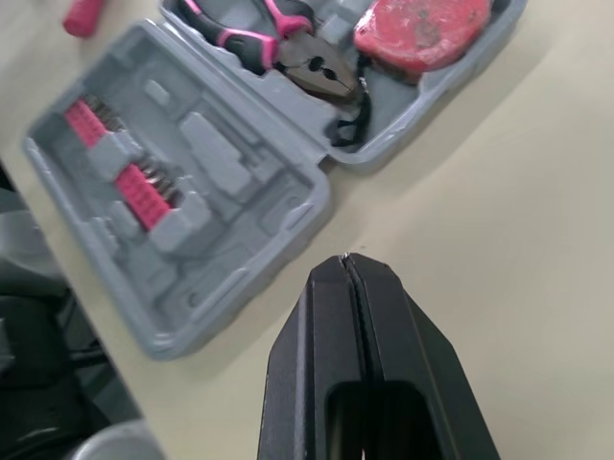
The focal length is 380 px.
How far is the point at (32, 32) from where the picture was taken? 328 mm.
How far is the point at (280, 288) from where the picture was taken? 185 mm.
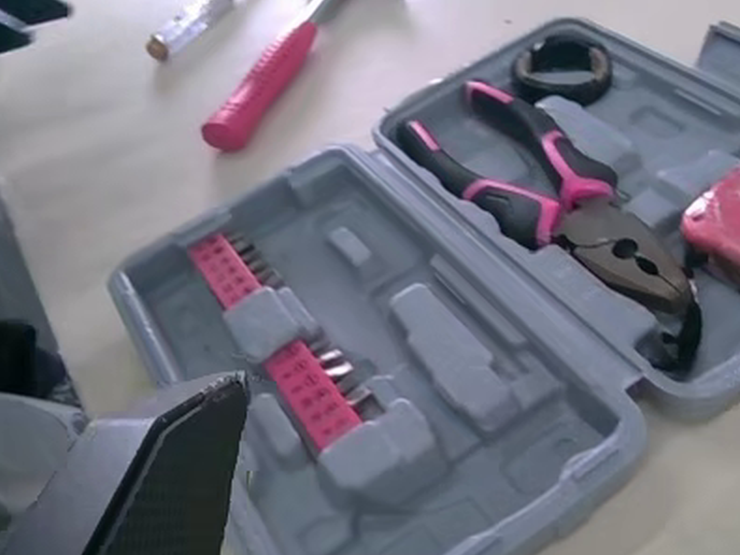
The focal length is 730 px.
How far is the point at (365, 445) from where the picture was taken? 226 mm.
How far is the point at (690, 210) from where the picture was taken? 257 mm.
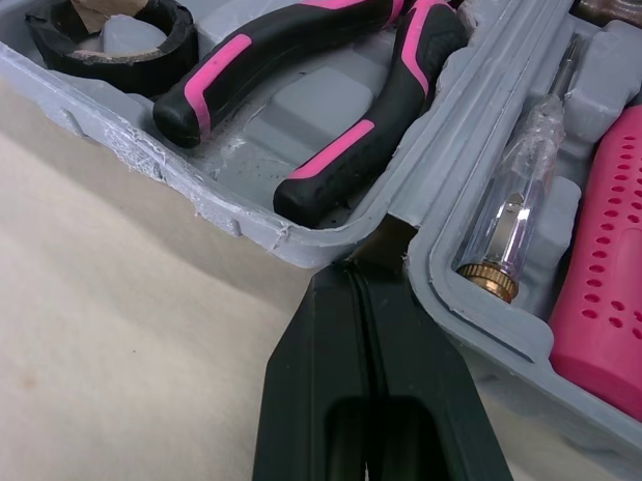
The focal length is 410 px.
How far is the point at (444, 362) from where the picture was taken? 64 mm.
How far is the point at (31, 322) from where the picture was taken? 87 mm.
